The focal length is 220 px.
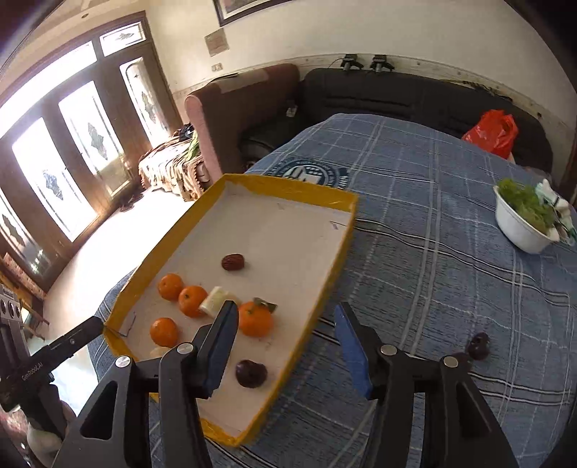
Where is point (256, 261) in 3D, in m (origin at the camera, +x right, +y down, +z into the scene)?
(-0.036, 0.016, 0.282)

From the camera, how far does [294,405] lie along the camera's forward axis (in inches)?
6.59

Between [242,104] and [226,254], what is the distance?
4.229ft

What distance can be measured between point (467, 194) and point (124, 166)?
10.901 ft

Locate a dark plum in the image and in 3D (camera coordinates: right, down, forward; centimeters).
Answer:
(251, 373), at (-3.0, 11.1, 17.4)

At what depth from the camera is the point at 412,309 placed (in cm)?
20.6

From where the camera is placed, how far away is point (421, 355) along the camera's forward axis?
171mm

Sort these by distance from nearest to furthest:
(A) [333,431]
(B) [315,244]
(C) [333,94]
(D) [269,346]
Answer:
(A) [333,431] → (D) [269,346] → (B) [315,244] → (C) [333,94]

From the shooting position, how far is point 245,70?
5.421 feet

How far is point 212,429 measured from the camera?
13.4cm

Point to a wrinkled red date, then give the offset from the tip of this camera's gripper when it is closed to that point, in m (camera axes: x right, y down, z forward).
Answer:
(233,262), offset (-0.064, -0.019, 0.140)

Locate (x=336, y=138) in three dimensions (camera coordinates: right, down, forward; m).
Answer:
(0.125, -0.270, 0.485)

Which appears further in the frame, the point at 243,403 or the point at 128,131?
the point at 128,131

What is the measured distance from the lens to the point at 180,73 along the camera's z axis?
2004 mm

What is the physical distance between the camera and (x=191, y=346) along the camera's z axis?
0.252ft

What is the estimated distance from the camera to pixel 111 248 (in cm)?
173.7

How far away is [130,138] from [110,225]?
3.897 feet

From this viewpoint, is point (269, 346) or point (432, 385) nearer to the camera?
point (432, 385)

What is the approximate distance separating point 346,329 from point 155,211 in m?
2.302

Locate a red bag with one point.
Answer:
(492,133)
